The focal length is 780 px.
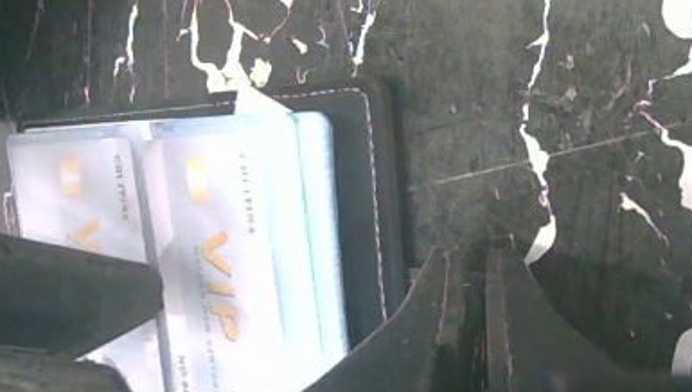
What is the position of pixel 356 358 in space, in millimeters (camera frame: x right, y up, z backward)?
(2, -19, -93)

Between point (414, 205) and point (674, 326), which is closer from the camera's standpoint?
point (674, 326)

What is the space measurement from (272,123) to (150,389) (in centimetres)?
9.3

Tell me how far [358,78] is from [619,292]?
7.2cm

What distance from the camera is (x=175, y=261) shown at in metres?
0.214

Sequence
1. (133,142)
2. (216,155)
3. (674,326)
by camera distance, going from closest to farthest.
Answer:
(674,326) → (216,155) → (133,142)

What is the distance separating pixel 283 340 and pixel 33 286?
6.9cm

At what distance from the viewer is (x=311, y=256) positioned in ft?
0.586

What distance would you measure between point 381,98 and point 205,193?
58mm

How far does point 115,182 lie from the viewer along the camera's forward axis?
0.746ft

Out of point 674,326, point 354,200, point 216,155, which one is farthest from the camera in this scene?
point 216,155

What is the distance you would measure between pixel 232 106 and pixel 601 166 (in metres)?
0.099

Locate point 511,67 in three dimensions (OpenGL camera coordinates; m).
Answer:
(0.031, 0.024, -0.142)

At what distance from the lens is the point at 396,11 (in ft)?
0.524

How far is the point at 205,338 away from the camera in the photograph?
0.209 meters

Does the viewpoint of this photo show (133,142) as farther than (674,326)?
Yes

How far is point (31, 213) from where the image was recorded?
0.265 metres

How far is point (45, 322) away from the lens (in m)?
0.215

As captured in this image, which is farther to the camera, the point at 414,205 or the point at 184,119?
the point at 184,119

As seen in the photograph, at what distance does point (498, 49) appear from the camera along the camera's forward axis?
0.472ft

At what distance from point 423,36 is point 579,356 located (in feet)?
0.280

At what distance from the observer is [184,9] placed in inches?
8.20

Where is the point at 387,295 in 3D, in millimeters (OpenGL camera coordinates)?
(9, -21, -167)
